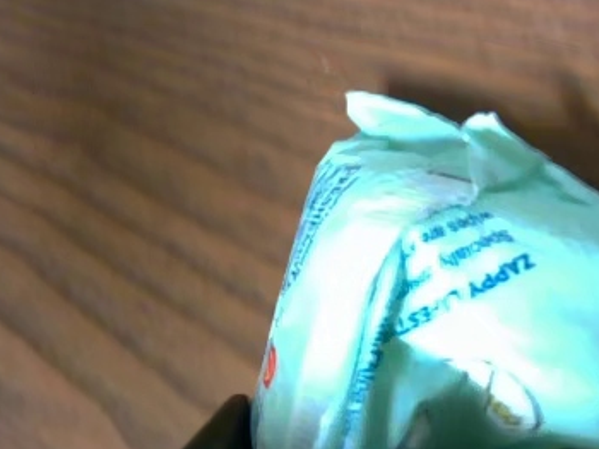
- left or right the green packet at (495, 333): right
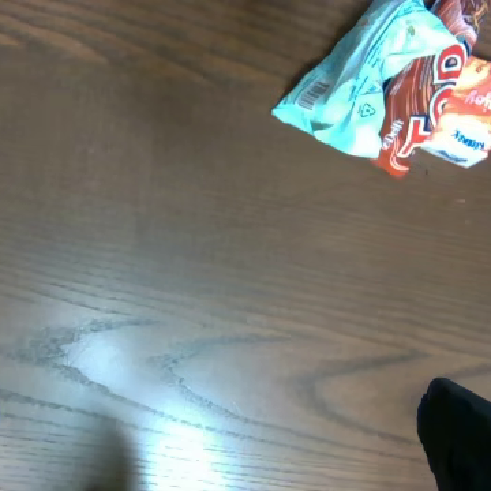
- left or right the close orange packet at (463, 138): right
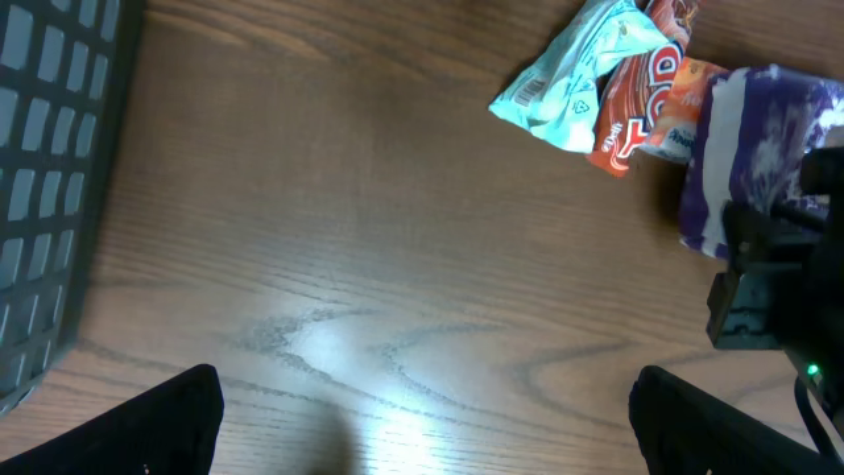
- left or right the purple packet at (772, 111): right
